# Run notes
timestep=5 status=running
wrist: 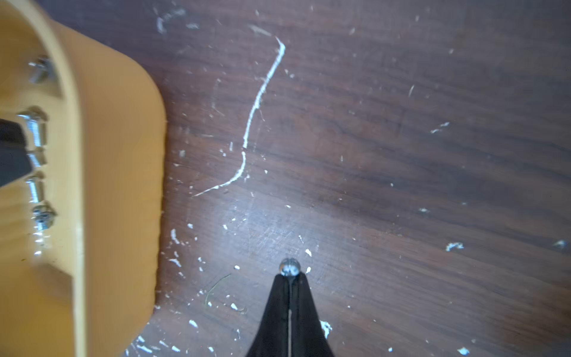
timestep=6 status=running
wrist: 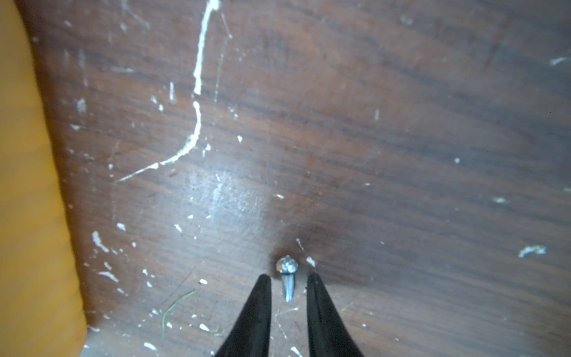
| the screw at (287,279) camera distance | 97 mm |
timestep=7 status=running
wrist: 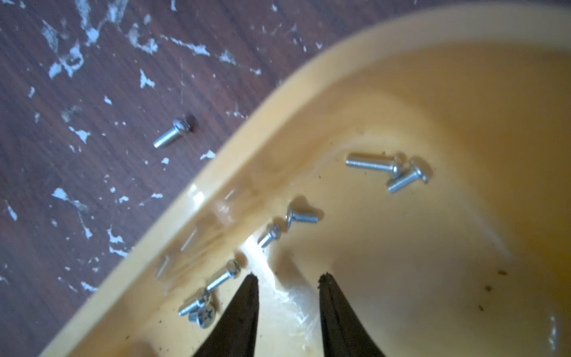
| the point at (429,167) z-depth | 93 mm |
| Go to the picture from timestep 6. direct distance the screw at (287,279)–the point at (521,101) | 110 mm |
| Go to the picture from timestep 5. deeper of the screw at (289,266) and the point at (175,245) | the point at (175,245) |
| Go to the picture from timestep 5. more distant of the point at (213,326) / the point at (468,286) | the point at (213,326) |
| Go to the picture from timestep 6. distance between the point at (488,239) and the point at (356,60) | 90 mm |
